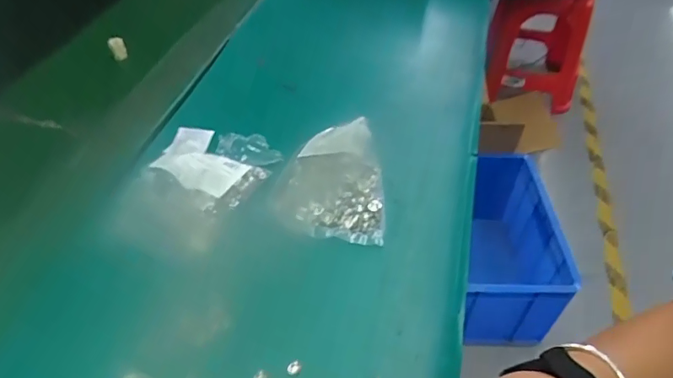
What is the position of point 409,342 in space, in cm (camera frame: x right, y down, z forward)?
(4.9, 10.3, 32.4)

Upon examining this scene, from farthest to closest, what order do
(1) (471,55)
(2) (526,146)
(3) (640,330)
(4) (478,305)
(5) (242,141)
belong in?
(2) (526,146) > (4) (478,305) > (1) (471,55) > (5) (242,141) > (3) (640,330)

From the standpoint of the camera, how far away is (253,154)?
0.441 meters

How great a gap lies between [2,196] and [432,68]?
0.614 m

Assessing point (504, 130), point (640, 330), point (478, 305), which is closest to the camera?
point (640, 330)

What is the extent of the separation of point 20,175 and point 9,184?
17mm

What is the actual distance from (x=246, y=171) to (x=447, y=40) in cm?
41.9

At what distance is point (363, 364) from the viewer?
0.311m

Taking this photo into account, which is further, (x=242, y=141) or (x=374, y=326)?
(x=242, y=141)

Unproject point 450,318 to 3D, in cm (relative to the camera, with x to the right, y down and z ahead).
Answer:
(7.9, 9.0, 33.6)

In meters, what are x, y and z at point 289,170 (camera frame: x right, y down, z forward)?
(-0.039, -0.015, 0.406)

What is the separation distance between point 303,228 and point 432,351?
0.429 feet

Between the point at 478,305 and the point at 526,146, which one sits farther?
the point at 526,146

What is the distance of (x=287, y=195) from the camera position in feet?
1.269

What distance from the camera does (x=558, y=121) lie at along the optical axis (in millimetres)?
1860

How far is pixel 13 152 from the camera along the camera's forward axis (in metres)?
0.530

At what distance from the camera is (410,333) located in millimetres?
328

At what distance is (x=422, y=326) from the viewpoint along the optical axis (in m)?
0.333

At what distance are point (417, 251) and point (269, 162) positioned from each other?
15.4cm

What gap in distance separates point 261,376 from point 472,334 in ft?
2.926

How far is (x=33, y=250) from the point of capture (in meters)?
0.562

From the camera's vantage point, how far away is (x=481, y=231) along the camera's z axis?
1325 millimetres

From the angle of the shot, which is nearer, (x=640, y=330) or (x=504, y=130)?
(x=640, y=330)
